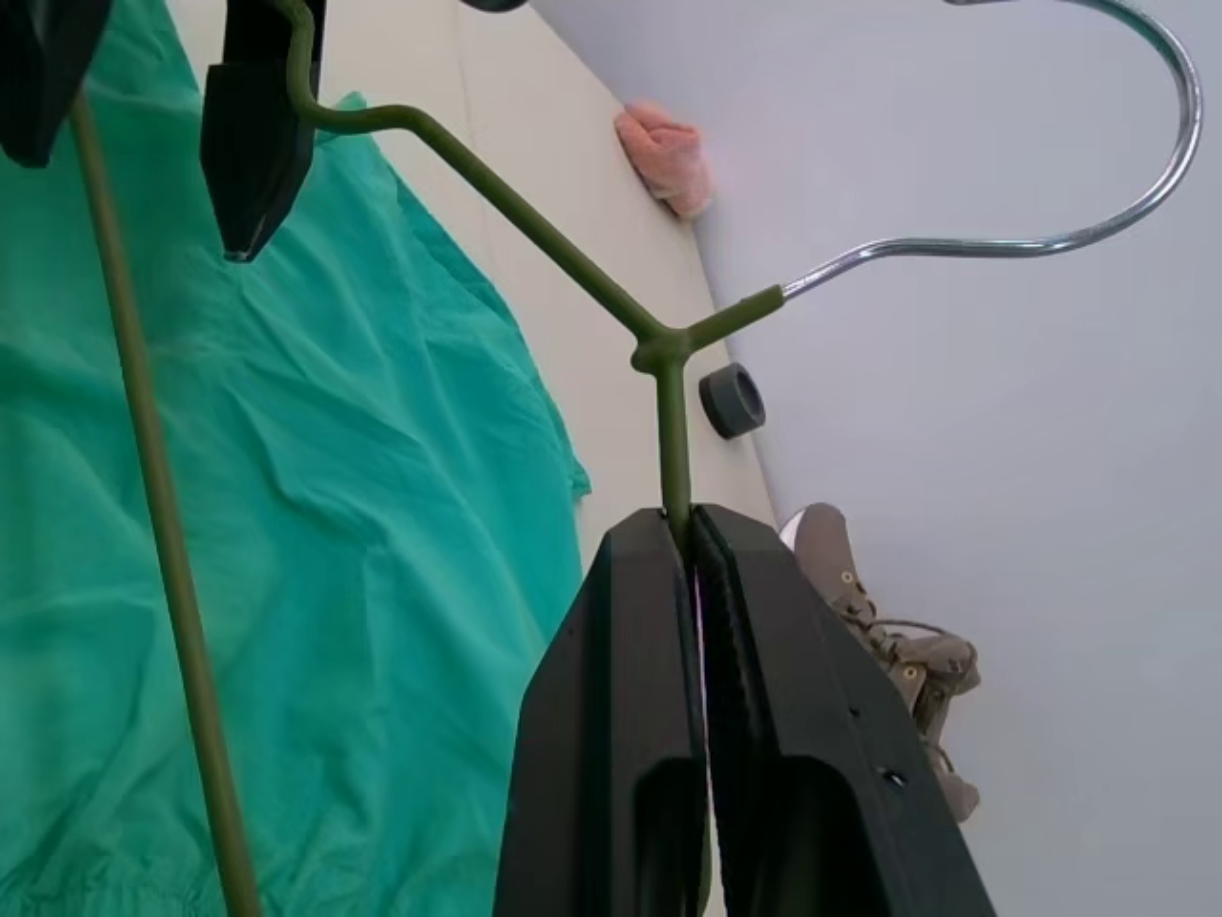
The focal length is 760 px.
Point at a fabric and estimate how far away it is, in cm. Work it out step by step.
Position in the image: (663, 148)
Edge pixels: (638, 103), (703, 208)
Size in pixels = sqrt((703 - 638)^2 + (208 - 103)^2) = 123 px
Actual size: about 13.3 cm
Distance = focal length * actual size / size in pixels = 760 * 13.3 / 123 = 82.2 cm
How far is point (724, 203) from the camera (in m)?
0.805
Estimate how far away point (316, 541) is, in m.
0.249
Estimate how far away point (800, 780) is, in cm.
6.0
